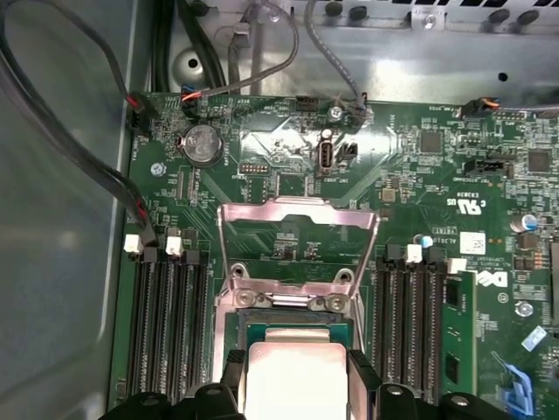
**distance camera the silver frame cpu cover at pixel (297, 241)**
~18.2 cm

**Determine the additional camera distance of the spot at pixel (541, 213) over the spot at pixel (454, 374).**
~2.4 cm

**Find out if the spot at pixel (18, 387) is farther than 29 cm from the camera**
no

**i need the depth for the spot at pixel (326, 73)**
~20.5 cm

**how far the silver frame cpu cover at pixel (297, 241) from the spot at pixel (326, 73)**
~10.2 cm

